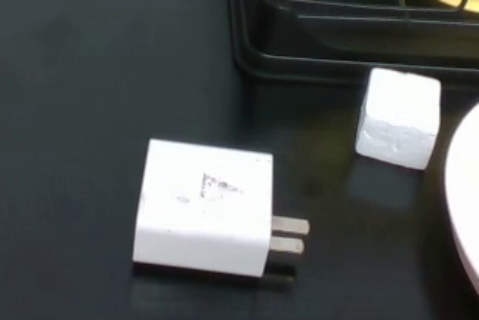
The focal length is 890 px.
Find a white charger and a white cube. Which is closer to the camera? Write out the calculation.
White charger: at (203, 218), depth ≈ 34.9 cm
White cube: at (399, 117), depth ≈ 41.4 cm
Depths: 34.9 < 41.4
Closer to the camera: white charger
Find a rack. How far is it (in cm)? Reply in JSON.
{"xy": [324, 11], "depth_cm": 48.7}
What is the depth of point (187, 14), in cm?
49.8
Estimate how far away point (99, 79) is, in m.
0.447
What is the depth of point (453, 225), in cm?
37.5
